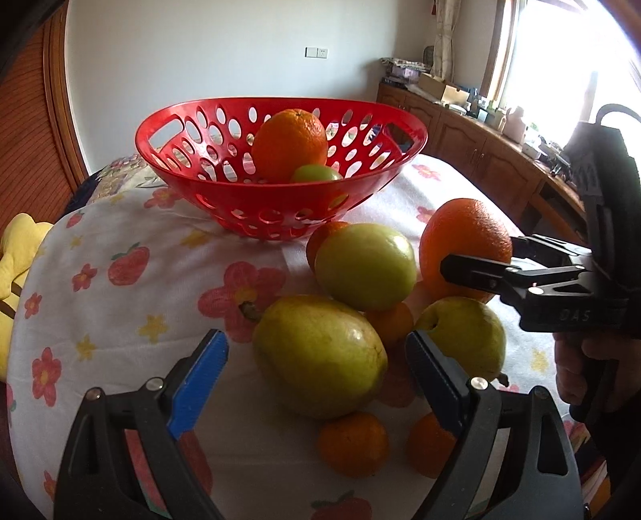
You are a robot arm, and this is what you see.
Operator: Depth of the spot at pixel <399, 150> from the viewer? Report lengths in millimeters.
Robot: 197 mm.
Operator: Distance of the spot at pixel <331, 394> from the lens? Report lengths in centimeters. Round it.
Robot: 9 cm.
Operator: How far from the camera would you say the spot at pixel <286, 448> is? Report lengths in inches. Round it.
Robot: 4 in.
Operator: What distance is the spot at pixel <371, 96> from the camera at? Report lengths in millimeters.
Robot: 1742 mm.
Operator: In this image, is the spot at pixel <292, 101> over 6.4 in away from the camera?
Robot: Yes.
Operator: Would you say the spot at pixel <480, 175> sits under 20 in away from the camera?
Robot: No.
